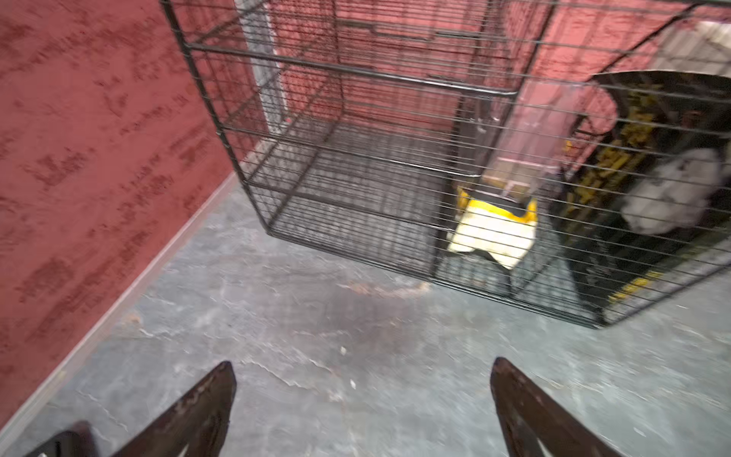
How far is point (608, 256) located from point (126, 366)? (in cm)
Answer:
48.0
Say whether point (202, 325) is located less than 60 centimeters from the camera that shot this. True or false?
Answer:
true
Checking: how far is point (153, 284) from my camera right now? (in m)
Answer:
0.294
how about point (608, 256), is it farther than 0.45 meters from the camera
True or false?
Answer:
false
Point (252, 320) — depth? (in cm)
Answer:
27.2
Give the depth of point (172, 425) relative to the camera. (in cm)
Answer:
6.6
